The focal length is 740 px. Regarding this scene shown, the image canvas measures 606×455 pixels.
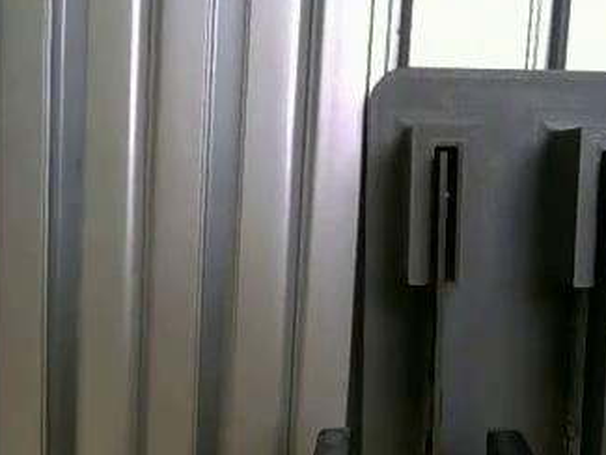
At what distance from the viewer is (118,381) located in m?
0.20

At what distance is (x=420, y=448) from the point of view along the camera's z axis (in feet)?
0.61

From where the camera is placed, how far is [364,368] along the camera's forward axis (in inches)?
7.40

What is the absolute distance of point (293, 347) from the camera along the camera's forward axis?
7.63 inches

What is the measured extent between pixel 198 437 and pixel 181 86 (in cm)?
9.2

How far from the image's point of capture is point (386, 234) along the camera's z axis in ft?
0.61

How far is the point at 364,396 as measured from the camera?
0.618ft

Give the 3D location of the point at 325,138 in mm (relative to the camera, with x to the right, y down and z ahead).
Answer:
(6, -22, 189)

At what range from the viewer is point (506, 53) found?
0.18 metres

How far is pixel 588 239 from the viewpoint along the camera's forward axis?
0.16 meters

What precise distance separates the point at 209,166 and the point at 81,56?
0.04m

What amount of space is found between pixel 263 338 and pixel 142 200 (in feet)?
0.16

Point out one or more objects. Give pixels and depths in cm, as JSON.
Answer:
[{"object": "ram", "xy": [433, 360], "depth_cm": 16.6}, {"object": "grey holder plate", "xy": [515, 174], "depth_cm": 17.9}]

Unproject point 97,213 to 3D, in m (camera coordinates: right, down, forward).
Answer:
(-0.052, -0.003, 0.194)

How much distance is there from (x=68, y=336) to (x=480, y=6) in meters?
0.14
